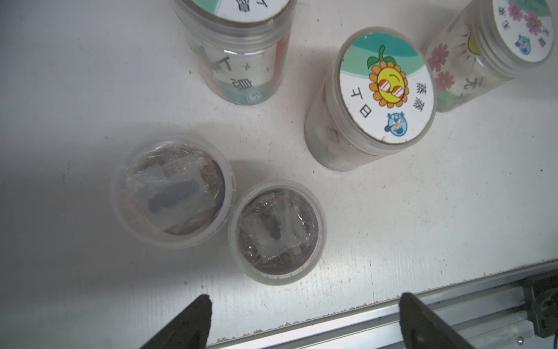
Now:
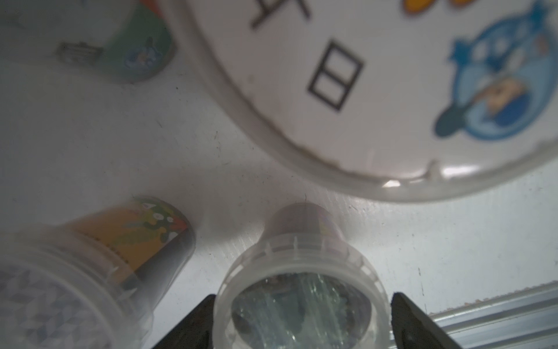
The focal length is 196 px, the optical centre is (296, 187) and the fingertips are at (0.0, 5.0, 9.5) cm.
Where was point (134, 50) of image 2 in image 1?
[257, 92]
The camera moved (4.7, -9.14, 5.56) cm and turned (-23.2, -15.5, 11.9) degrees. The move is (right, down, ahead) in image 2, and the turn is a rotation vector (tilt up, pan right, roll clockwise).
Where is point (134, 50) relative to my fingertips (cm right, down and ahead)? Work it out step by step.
Same point in image 1: (257, 92)
Lens distortion: small
Without the rotation = (257, 92) rotated by (23.2, 15.5, -11.9) degrees = (272, -22)
Disparity in x = 272 - 134 = 138 px
Pixels from centre = 272 - 296 = -24 px
Depth = (focal length * move right - pixels from centre * move ahead) / disparity = (196 * 4.7 - (-24) * 5.56) / 138 = (921.2 - (-133.44)) / 138 = 1054.64 / 138 = 7.6 cm
Right of the camera ≈ -6.3 cm
Down from the camera ≈ -5.0 cm
From the fingertips = (right, down, depth) - fingertips = (-6.3, -5.0, 7.6) - (0.0, 5.0, 9.5) = (-6.3, -10.0, -1.9) cm
Would closing now pinch that exact spot? no
